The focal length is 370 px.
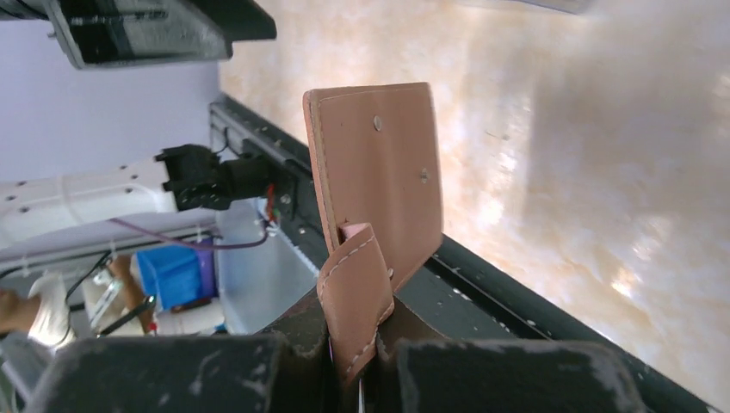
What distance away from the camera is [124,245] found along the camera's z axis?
798 millimetres

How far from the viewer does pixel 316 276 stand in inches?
20.36

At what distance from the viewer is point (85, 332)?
0.80m

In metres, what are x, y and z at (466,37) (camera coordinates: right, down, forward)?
(0.073, -0.124, 0.267)

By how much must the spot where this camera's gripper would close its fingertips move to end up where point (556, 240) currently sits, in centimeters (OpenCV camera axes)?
(12.7, 0.0, 9.0)

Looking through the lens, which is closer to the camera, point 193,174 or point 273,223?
point 193,174

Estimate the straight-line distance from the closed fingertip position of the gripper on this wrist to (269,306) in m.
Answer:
0.59

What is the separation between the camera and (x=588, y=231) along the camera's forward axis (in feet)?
0.73

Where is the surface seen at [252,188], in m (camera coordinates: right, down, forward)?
(-0.169, -0.030, 0.558)

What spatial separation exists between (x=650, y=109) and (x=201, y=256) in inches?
39.12

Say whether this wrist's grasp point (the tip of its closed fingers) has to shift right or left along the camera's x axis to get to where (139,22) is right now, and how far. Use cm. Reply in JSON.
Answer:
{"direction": "left", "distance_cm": 11.5}

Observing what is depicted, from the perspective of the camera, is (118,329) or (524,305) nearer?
(524,305)

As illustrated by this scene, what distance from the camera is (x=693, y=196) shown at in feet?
0.59

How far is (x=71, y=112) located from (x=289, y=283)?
50.0 centimetres

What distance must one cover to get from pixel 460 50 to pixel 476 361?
11.01 inches

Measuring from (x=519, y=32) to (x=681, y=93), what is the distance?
0.320 ft

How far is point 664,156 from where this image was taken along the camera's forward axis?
18.6 cm

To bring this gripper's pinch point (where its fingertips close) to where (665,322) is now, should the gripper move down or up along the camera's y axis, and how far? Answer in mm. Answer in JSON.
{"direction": "down", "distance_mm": 41}

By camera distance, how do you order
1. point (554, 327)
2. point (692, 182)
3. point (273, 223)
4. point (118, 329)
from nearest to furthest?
1. point (692, 182)
2. point (554, 327)
3. point (273, 223)
4. point (118, 329)

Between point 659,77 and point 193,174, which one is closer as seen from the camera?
point 659,77

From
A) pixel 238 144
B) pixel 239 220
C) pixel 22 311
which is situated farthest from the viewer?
pixel 22 311

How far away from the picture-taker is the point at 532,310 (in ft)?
0.88

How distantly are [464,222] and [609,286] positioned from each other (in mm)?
108

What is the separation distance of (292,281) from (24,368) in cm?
46.4

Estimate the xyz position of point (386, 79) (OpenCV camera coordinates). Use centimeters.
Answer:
(2.0, -11.8, 34.0)

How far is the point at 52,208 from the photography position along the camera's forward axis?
421 millimetres

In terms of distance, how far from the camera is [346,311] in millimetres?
82
